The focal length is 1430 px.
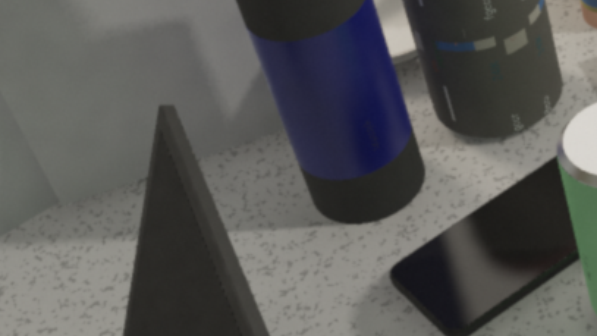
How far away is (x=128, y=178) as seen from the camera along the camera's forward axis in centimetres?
98.6

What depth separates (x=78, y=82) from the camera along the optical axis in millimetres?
928

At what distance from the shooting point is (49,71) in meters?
0.92

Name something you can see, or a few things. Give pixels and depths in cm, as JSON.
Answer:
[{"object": "bottle", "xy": [311, 16], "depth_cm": 79.3}, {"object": "phone", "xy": [492, 256], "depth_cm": 84.0}]

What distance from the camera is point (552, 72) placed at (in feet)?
2.98

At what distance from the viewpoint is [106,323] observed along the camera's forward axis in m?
0.90

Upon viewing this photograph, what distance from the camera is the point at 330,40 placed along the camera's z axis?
805 millimetres

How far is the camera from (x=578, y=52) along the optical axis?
0.96 m
